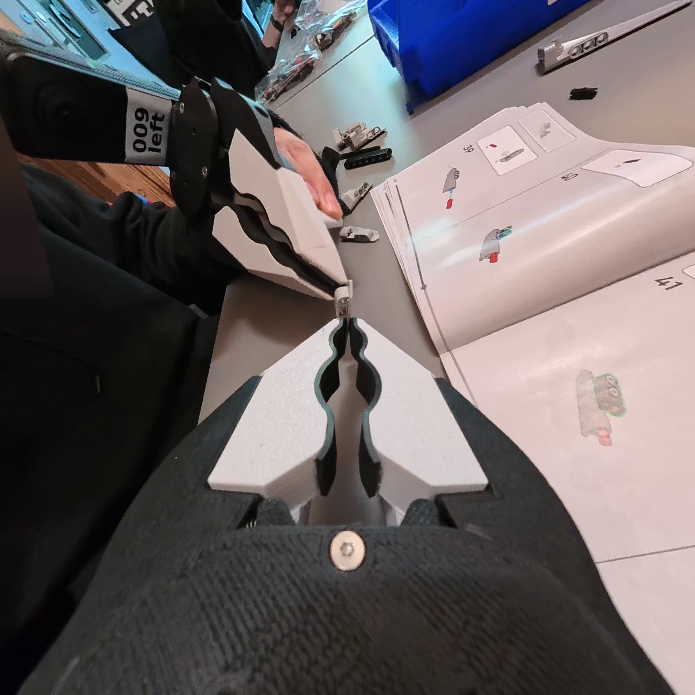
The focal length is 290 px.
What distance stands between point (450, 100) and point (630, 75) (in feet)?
0.458

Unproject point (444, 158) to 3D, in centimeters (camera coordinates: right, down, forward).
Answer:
(8.1, -15.9, 24.5)

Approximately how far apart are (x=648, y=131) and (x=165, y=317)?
0.398 metres

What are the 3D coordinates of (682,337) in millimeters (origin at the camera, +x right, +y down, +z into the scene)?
(133, -4, 116)

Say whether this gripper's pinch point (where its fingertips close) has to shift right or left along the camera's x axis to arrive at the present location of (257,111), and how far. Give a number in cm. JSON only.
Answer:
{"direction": "left", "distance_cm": 4.8}

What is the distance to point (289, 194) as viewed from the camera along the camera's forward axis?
14.6cm

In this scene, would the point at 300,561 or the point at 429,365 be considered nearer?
the point at 300,561

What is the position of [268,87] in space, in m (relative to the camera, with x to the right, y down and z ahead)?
(-0.173, -0.567, 0.635)

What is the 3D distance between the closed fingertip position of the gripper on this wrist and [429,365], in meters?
0.054

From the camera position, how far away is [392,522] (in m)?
0.135

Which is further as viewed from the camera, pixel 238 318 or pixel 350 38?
pixel 350 38

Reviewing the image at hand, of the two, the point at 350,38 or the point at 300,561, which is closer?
the point at 300,561

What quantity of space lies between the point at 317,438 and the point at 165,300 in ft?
1.042

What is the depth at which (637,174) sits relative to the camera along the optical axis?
0.132 m

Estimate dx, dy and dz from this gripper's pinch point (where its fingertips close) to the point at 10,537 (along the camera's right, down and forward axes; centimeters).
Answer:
(-20.5, 13.0, 2.5)

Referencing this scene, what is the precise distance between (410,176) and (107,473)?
338mm

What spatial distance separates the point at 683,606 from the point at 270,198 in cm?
21.9

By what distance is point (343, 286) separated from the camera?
15.0 centimetres

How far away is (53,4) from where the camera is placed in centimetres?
292.4

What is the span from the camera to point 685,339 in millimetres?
115

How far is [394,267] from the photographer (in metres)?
0.213

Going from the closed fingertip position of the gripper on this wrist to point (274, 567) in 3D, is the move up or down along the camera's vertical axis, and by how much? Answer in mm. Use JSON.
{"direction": "down", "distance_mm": 50}

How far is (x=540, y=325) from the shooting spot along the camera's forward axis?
0.143m

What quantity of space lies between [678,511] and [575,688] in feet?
0.330

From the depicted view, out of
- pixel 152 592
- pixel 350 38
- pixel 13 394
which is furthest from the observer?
pixel 350 38

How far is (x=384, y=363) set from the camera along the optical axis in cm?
10.1

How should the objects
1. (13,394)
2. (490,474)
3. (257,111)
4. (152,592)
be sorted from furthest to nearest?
(13,394) → (257,111) → (490,474) → (152,592)
